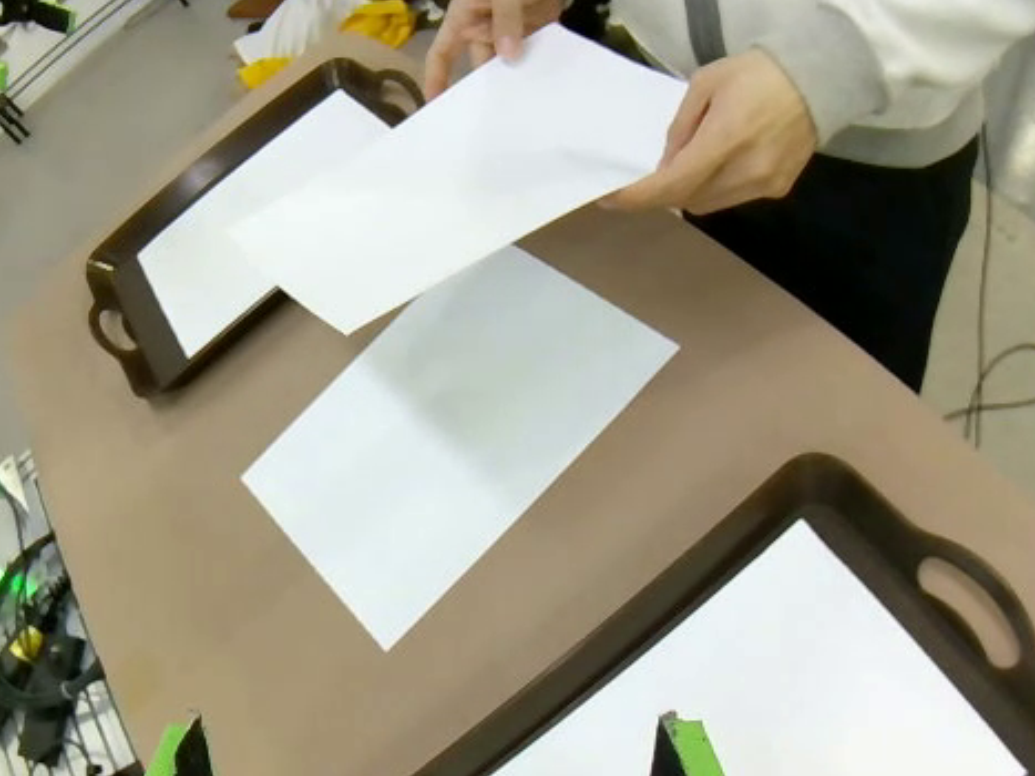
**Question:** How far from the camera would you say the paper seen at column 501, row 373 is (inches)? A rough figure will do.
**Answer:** Approx. 23 inches

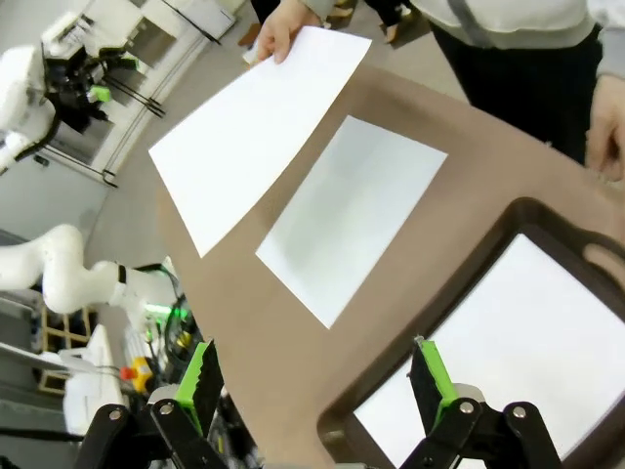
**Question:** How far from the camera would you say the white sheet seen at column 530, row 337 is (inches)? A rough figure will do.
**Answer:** Approx. 13 inches

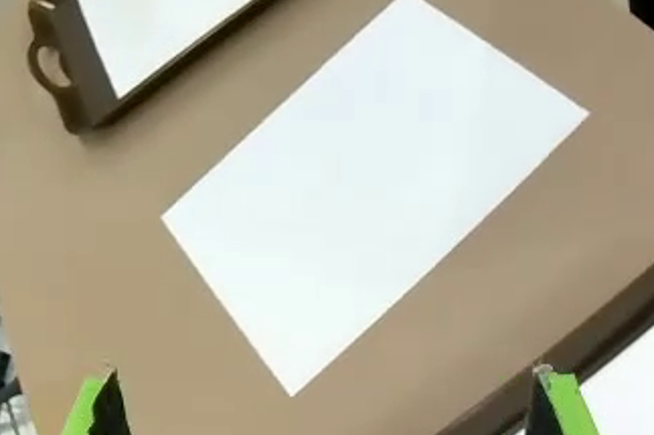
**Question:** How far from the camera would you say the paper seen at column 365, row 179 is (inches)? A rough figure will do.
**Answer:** Approx. 22 inches

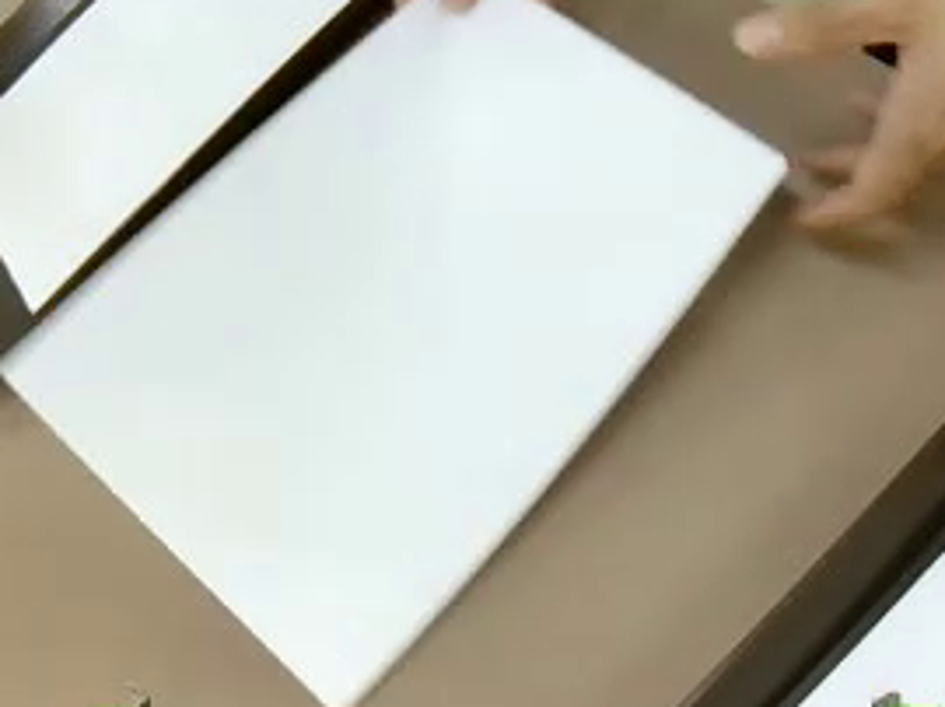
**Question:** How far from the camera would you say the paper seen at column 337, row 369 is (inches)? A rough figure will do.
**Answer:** Approx. 22 inches

